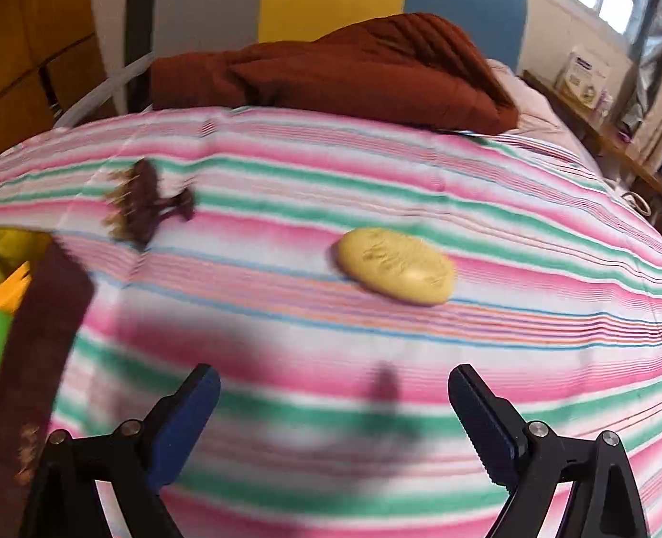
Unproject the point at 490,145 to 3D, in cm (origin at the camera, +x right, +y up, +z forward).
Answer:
(20.0, 15.8, 30.8)

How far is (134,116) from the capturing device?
30.8cm

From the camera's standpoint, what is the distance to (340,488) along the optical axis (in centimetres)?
11.2

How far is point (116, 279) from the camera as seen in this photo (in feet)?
0.565

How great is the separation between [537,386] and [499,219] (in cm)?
14.9

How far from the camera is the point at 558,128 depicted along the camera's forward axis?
38.9 centimetres

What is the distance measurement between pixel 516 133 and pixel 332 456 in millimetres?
482

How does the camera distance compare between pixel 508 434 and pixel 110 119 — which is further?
pixel 110 119

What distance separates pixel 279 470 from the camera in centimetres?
11.5

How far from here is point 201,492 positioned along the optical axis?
0.101 meters

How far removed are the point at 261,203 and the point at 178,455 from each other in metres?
0.178

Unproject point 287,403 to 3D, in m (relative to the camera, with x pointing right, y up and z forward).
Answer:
(-0.022, -0.067, 0.135)

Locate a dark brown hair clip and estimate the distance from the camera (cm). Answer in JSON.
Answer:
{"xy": [144, 205], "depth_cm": 16.7}

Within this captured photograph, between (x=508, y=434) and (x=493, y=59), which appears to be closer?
(x=508, y=434)

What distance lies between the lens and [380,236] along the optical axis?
174 millimetres

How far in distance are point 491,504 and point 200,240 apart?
247mm

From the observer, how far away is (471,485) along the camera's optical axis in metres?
0.113

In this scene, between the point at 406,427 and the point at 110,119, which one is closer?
the point at 406,427
